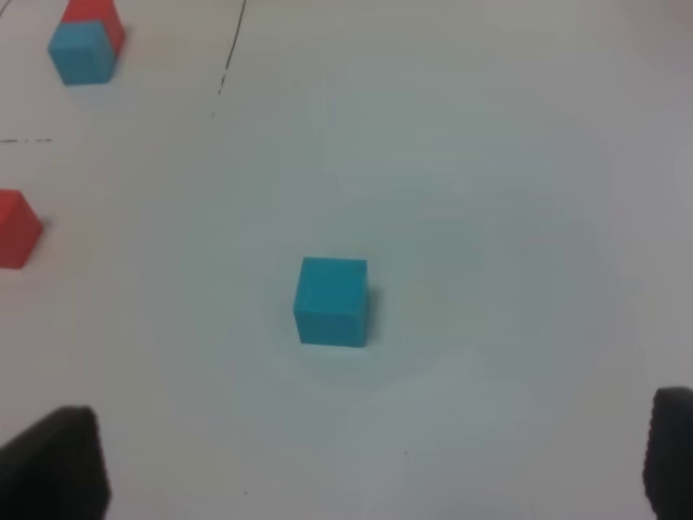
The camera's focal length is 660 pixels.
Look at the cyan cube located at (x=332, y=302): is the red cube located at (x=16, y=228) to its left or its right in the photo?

left

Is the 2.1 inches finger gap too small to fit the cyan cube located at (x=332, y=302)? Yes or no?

no

